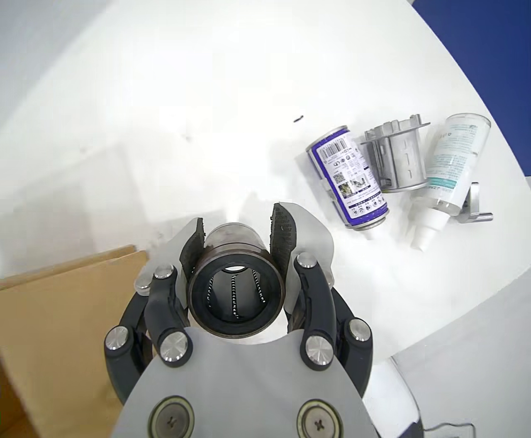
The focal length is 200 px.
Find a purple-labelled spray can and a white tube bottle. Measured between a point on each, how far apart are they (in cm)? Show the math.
Purple-labelled spray can: at (347, 178), depth: about 17.9 cm
White tube bottle: at (450, 161), depth: about 17.2 cm
Gap across the image: about 10.2 cm
Depth gap = 17.9 - 17.2 = 0.7 cm
Straight-line distance = sqrt(gap across the image^2 + depth gap^2) = sqrt(10.2^2 + 0.7^2) = 10.2 cm
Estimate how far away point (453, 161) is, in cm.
17.0
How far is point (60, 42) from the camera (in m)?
0.266
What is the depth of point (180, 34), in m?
0.240
